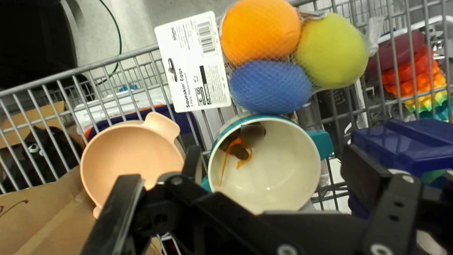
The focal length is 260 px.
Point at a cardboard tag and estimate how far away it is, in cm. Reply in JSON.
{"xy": [193, 63], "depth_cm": 29.3}
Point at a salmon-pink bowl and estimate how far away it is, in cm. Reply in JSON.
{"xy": [128, 152], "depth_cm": 33.6}
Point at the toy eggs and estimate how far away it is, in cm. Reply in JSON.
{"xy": [283, 51], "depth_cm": 26.3}
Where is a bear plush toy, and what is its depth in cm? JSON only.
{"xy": [242, 151], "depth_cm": 32.5}
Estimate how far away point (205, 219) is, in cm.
9.1
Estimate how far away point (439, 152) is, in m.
0.20
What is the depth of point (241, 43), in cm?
25.9
